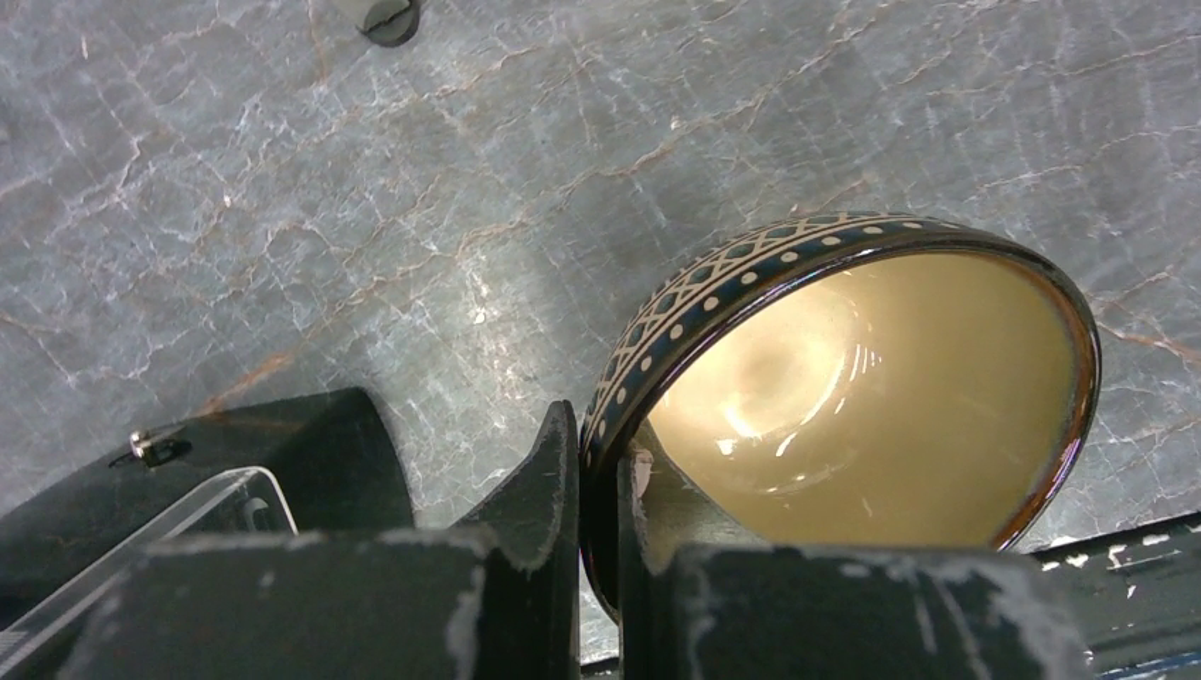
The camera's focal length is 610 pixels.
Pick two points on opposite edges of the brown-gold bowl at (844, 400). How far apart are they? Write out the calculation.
Actual size: about 10.2 cm
Opposite edges: (583, 438), (1098, 349)
Size in pixels = sqrt((1098 - 583)^2 + (438 - 349)^2) = 523 px
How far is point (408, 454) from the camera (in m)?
0.252
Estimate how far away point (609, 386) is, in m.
0.112
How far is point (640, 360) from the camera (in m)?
0.104
